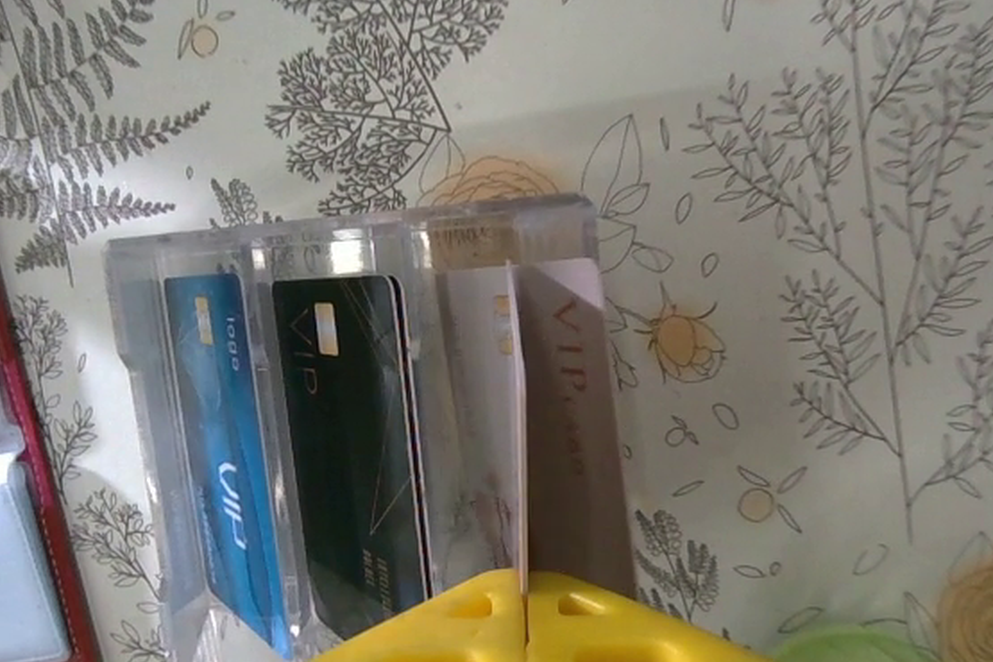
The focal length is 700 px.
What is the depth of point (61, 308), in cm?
19.2
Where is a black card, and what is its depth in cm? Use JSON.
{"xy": [355, 448], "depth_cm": 13.0}
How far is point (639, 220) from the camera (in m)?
0.18
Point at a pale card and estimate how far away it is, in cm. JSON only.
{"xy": [569, 412], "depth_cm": 9.5}
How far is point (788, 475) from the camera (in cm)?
18.3
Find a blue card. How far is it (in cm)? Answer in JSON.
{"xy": [222, 430], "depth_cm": 15.8}
